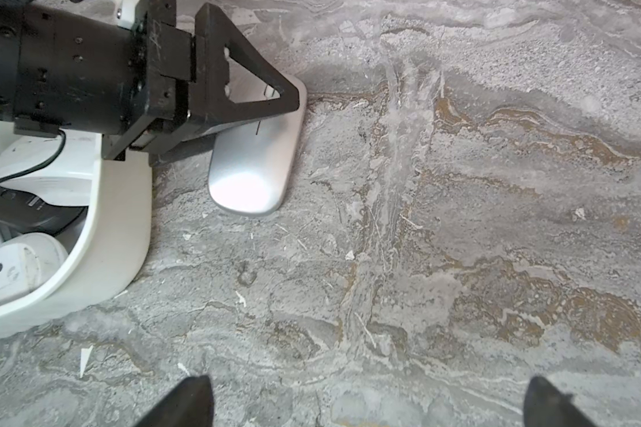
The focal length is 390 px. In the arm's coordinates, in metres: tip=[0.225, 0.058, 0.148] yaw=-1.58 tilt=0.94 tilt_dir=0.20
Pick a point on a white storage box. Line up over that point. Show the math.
White storage box: pixel (117, 218)
Going straight down, the gripper lands at: (437, 384)
Offset right in the image ≈ -0.211 m
Offset up in the image ≈ 0.096 m
Image right, in the arm's axes = (cos(yaw), sin(yaw)) = (cos(-1.58), sin(-1.58)) = (-0.009, -1.000)
Image up, in the arm's axes = (-sin(yaw), cos(yaw)) = (1.000, -0.009)
Move = offset right · image right + offset up · image up = -0.211 · (-0.009, -1.000) + 0.096 · (1.000, -0.009) = (0.098, 0.210) m
Target = tip + move = (0.225, 0.058) + (0.098, 0.210) = (0.323, 0.268) m
Length of the move = √(0.098² + 0.210²) = 0.232 m
Lined up before moving (within 0.02 m)? 0.232 ≥ 0.02, so no
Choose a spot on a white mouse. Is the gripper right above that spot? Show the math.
White mouse: pixel (3, 273)
Going straight down, the gripper lands at: (437, 384)
Offset right in the image ≈ -0.305 m
Offset up in the image ≈ 0.065 m
Image right, in the arm's axes = (cos(yaw), sin(yaw)) = (cos(-1.58), sin(-1.58)) = (-0.009, -1.000)
Image up, in the arm's axes = (-sin(yaw), cos(yaw)) = (1.000, -0.009)
Move = offset right · image right + offset up · image up = -0.305 · (-0.009, -1.000) + 0.065 · (1.000, -0.009) = (0.068, 0.304) m
Target = tip + move = (0.225, 0.058) + (0.068, 0.304) = (0.293, 0.362) m
Length of the move = √(0.068² + 0.304²) = 0.312 m
Lined up (within 0.02 m)? 0.312 ≥ 0.02, so no
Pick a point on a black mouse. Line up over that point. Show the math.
Black mouse: pixel (21, 206)
Going straight down, the gripper lands at: (437, 384)
Offset right in the image ≈ -0.317 m
Offset up in the image ≈ 0.115 m
Image right, in the arm's axes = (cos(yaw), sin(yaw)) = (cos(-1.58), sin(-1.58)) = (-0.009, -1.000)
Image up, in the arm's axes = (-sin(yaw), cos(yaw)) = (1.000, -0.009)
Move = offset right · image right + offset up · image up = -0.317 · (-0.009, -1.000) + 0.115 · (1.000, -0.009) = (0.118, 0.316) m
Target = tip + move = (0.225, 0.058) + (0.118, 0.316) = (0.343, 0.374) m
Length of the move = √(0.118² + 0.316²) = 0.337 m
Lined up before moving (within 0.02 m)? 0.337 ≥ 0.02, so no
